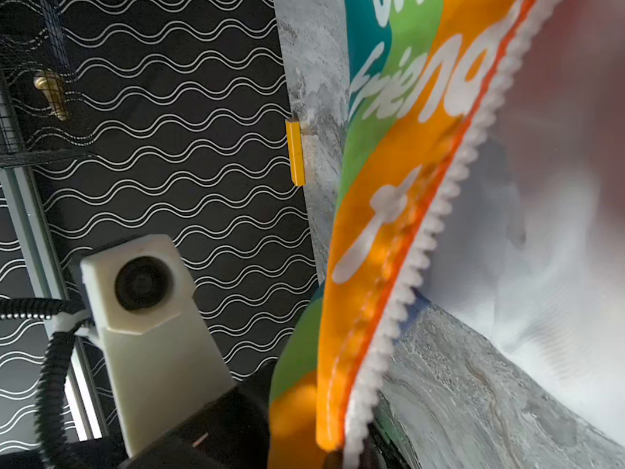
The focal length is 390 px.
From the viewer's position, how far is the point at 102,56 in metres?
0.61

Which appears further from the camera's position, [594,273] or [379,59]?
[379,59]

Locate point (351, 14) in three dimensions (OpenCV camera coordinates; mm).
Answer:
(20, -98, 189)

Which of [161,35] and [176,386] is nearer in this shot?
[176,386]

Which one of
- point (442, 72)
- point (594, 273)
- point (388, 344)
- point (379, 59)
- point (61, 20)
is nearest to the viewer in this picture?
point (388, 344)

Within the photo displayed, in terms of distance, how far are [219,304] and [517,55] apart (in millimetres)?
651

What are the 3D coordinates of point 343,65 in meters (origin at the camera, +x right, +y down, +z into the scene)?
(0.031, -0.149, 0.373)

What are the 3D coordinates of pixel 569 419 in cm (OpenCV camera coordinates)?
(12.5, 8.4, 17.5)

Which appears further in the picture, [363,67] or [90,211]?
[90,211]

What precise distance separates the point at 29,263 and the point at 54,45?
0.29 meters

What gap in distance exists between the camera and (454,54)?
107mm

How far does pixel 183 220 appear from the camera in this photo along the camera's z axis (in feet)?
2.17

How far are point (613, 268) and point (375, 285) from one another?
97 millimetres

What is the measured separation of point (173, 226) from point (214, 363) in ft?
1.69

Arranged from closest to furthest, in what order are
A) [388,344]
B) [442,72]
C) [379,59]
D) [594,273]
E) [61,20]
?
[388,344]
[442,72]
[594,273]
[379,59]
[61,20]

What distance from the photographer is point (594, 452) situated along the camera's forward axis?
0.16m

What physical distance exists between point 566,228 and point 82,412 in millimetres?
694

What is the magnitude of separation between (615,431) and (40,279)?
0.68 metres

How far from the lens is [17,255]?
60.5 cm

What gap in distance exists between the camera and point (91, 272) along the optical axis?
0.15 m

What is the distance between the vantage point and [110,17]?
1.998 feet

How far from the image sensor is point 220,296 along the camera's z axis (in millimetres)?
686

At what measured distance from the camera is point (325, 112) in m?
0.46
